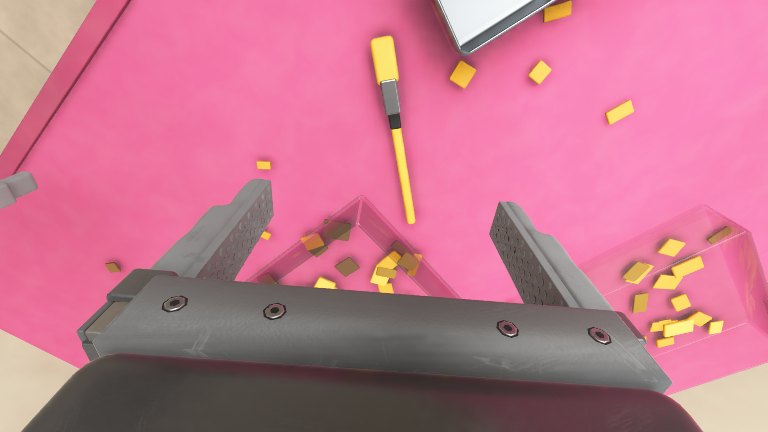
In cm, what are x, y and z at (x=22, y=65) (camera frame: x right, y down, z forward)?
(-126.3, -52.6, 113.8)

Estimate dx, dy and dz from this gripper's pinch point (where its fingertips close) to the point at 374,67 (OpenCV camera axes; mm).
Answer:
(-12, -185, 251)

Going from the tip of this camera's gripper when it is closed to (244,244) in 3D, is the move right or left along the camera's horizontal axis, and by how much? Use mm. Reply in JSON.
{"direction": "left", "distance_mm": 55}

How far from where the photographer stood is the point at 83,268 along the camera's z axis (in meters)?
0.617

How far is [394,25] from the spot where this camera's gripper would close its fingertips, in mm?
334

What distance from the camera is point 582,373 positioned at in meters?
0.063

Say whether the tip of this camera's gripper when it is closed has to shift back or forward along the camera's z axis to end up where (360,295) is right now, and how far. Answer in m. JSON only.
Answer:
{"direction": "back", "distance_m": 0.088}

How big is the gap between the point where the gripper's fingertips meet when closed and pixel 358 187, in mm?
359

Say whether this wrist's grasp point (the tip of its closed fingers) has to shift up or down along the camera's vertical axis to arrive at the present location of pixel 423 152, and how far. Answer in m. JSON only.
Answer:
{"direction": "up", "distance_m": 0.091}

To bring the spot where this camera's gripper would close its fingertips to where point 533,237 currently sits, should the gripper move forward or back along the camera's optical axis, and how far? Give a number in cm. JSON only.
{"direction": "back", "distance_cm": 3.3}

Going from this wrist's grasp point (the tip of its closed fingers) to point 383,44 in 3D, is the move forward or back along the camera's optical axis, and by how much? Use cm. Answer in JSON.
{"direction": "forward", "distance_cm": 23.3}

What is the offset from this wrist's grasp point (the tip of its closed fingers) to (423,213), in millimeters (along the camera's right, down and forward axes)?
(65, 0, 375)

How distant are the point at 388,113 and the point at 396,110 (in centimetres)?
1.1

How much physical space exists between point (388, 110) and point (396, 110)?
1.1 cm

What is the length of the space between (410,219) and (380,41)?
26.0 cm

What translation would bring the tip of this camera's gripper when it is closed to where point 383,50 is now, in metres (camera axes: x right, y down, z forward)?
(-0.001, -0.199, 0.236)

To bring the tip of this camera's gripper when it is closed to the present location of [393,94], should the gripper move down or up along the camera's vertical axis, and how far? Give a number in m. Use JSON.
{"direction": "up", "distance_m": 0.154}

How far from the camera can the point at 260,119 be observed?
0.467m

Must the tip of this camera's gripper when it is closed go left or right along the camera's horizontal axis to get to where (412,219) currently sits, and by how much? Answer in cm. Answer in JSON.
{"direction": "right", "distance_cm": 4.6}

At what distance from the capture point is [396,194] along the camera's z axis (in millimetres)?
522
